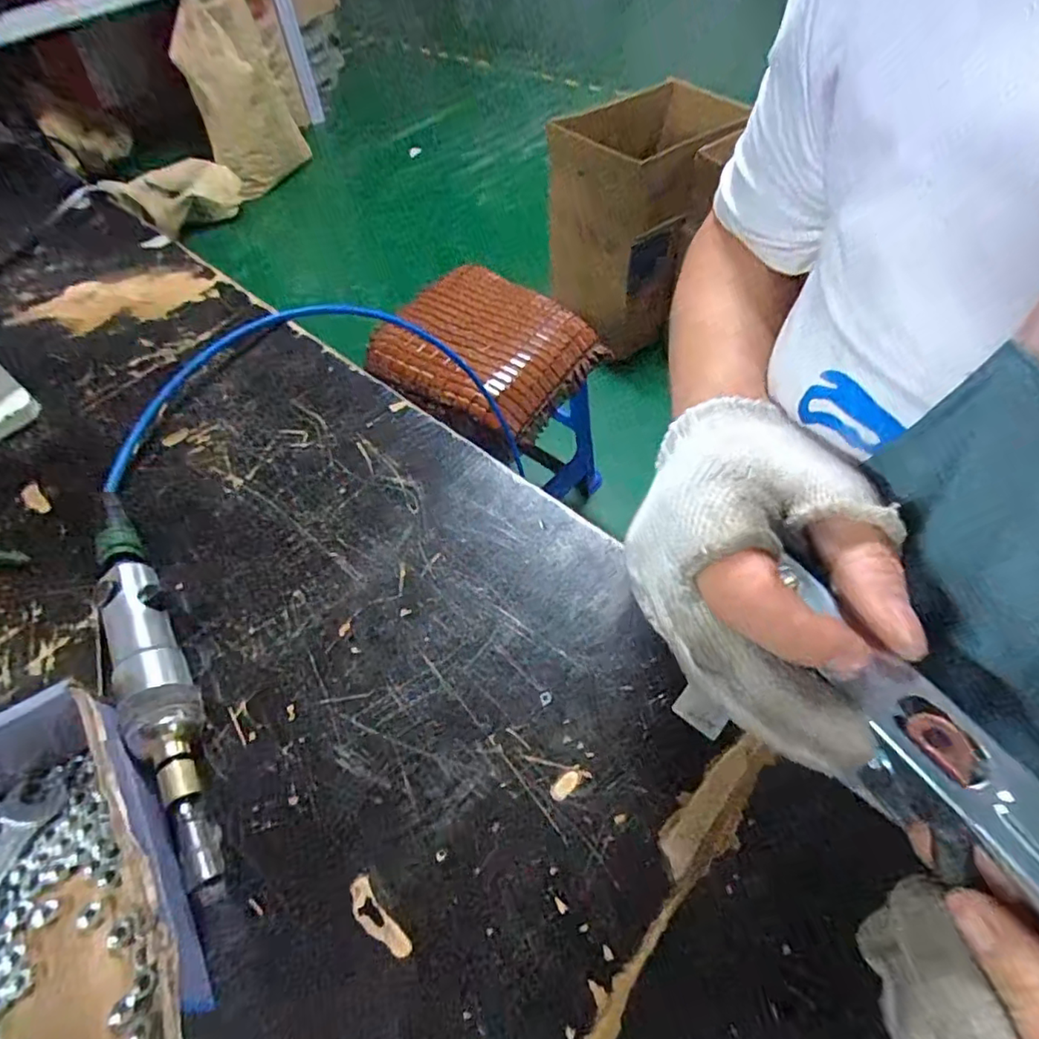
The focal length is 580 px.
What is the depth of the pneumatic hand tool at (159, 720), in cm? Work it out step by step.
Edge pixels: (101, 531), (220, 889)
Real span across the line of sight ~ 24.7 cm
Span in pixels = sqrt((220 - 101)**2 + (889 - 531)**2) = 377 px
Distance from the camera = focal length * real span / span in pixels = 580 * 24.7 / 377 = 38.0 cm
